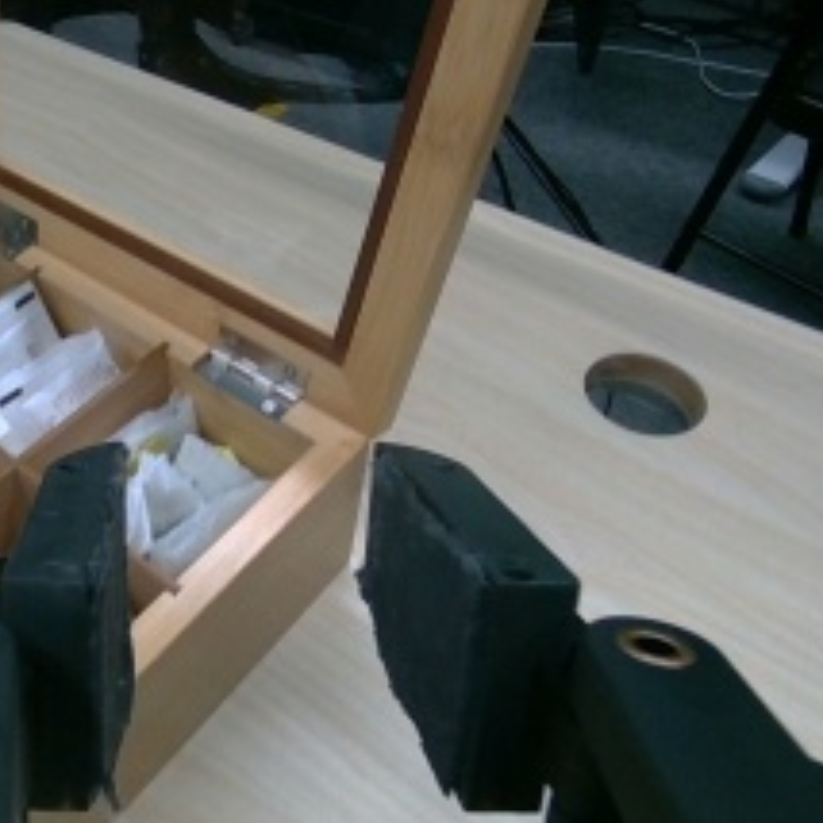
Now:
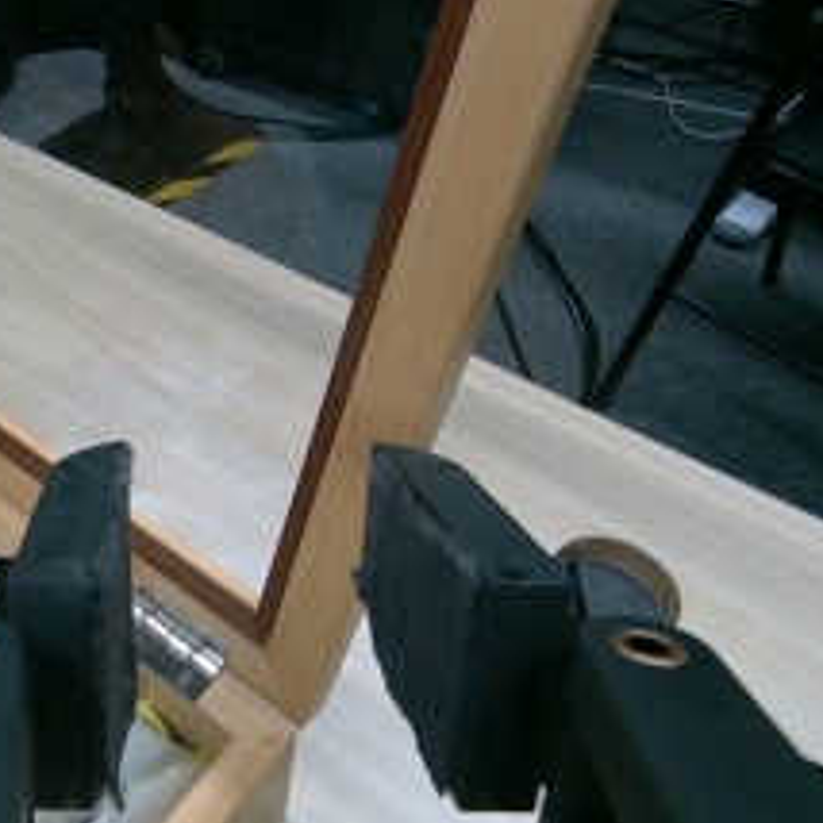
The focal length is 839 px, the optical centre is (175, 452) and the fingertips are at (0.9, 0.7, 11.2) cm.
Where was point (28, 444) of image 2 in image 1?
[124, 228]
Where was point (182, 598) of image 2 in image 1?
[268, 334]
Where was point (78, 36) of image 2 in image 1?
out of view
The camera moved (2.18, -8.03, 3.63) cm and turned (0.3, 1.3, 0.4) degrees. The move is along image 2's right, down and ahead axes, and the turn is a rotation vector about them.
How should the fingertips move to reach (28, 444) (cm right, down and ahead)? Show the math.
In image 1: (124, 228)
Lens distortion: small
Without the rotation = (124, 228) rotated by (-0.3, -1.3, -0.4) degrees = (103, 233)
Disparity in y = 233 - 444 = -211 px
Pixels from centre = 233 - 452 = -219 px
Depth = (focal length × move down - pixels from centre × move ahead) / disparity = (839 × (-8.03) - (-219) × 3.63) / (-211) = (-6737.17 - (-794.97)) / (-211) = -5942.2 / (-211) = 28.2 cm
Right of the camera = (x - centre x) × depth / focal length = (28 - 175) × 28.2 / 839 = -4.9 cm
Down from the camera = (y - centre y) × depth / focal length = (444 - 452) × 28.2 / 839 = -0.3 cm
Offset = (right, down, depth) - fingertips = (-4.9, -0.3, 28.2) - (0.9, 0.7, 11.2) = (-5.8, -1.0, 17.0) cm
Would closing now pinch that exact spot? no
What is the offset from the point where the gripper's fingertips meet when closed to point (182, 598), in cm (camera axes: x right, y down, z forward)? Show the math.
In image 1: (268, 334)
Lens distortion: small
Without the rotation = (268, 334) rotated by (-0.3, -1.3, -0.4) degrees = (248, 338)
Disparity in y = 338 - 598 = -260 px
Pixels from centre = 338 - 452 = -114 px
Depth = (focal length × move down - pixels from centre × move ahead) / disparity = (839 × (-8.03) - (-114) × 3.63) / (-260) = (-6737.17 - (-413.82)) / (-260) = -6323.35 / (-260) = 24.3 cm
Right of the camera = (x - centre x) × depth / focal length = (182 - 175) × 24.3 / 839 = 0.2 cm
Down from the camera = (y - centre y) × depth / focal length = (598 - 452) × 24.3 / 839 = 4.2 cm
Offset = (right, down, depth) - fingertips = (0.2, 4.2, 24.3) - (0.9, 0.7, 11.2) = (-0.7, 3.5, 13.1) cm
Would closing now pinch that exact spot? no
